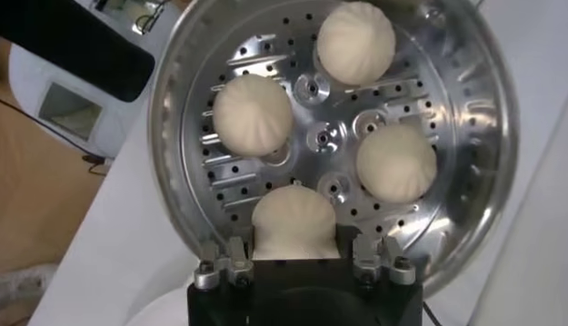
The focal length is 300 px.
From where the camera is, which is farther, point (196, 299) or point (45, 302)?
point (45, 302)

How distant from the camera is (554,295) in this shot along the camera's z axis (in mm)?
450

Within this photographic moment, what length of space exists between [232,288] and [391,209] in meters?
0.187

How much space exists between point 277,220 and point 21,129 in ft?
4.638

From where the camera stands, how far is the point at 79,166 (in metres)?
1.184

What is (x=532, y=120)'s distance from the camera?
44.2cm

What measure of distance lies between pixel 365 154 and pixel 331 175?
0.040 m

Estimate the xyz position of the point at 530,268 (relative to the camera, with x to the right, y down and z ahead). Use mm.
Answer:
(379, 162, 451)

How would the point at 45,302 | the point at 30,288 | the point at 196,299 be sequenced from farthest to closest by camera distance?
the point at 30,288 → the point at 45,302 → the point at 196,299

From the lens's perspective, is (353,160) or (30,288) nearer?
(353,160)

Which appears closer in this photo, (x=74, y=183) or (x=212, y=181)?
(x=212, y=181)

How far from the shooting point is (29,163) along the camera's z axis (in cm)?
118.7

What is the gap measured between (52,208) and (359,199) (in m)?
1.339

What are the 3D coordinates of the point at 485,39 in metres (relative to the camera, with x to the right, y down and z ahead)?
(0.166, -0.102, 0.244)

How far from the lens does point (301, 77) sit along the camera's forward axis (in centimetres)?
28.4

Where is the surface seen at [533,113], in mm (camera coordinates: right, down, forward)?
(374, -75, 443)

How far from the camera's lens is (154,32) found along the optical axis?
97.9 cm

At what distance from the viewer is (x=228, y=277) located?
0.144 m

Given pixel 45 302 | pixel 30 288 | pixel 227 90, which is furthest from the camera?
pixel 30 288

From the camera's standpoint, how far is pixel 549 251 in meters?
0.453

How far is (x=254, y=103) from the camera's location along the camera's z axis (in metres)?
0.237

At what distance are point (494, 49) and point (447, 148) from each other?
0.291 feet

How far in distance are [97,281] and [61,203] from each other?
97.7 cm
